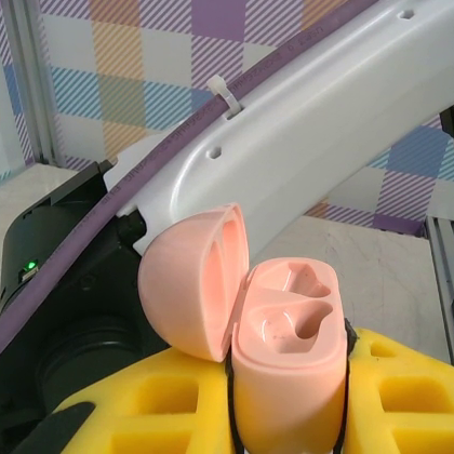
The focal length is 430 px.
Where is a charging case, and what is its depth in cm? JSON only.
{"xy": [288, 366], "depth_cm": 6.4}
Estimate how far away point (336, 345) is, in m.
0.069
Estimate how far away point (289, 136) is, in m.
0.159
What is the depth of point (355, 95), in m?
0.165
